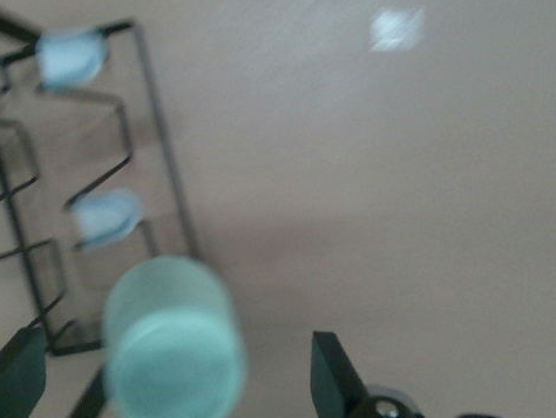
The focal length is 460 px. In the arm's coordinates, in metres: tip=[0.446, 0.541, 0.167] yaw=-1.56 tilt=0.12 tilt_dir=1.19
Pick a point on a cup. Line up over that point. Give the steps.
Cup: pixel (173, 362)
Going straight down, the gripper lands at: (196, 303)
Error right in the picture ~ -0.009 m
Error up in the picture ~ -0.022 m
Picture right, in the arm's axes = (cos(yaw), sin(yaw)) = (cos(-1.56), sin(-1.56)) = (0.011, -1.000)
Picture up, in the arm's axes = (-sin(yaw), cos(yaw)) = (1.000, 0.011)
Move = error right * picture right + error up * picture up = -0.009 * (0.011, -1.000) + (-0.022) * (1.000, 0.011) = (-0.022, 0.009) m
Goal = tip + move = (0.446, 0.541) + (-0.022, 0.009) = (0.424, 0.550) m
Distance to move = sqrt((-0.022)**2 + 0.009**2) = 0.024 m
Lined up already (within 0.02 m)? 0.024 >= 0.02, so no
